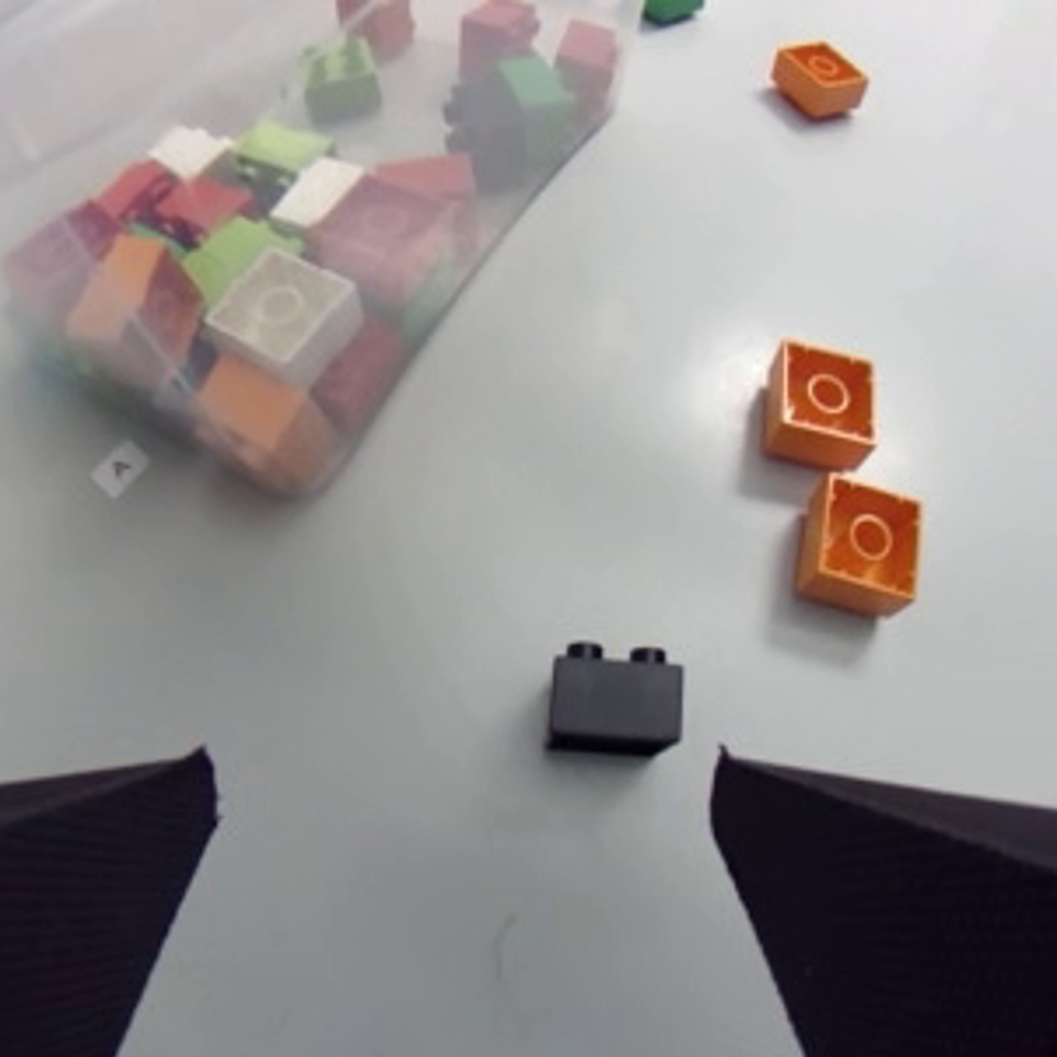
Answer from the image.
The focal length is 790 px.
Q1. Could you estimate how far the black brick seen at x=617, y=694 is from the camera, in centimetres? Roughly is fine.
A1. 18 cm.

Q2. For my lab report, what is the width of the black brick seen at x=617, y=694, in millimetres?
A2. 31 mm.

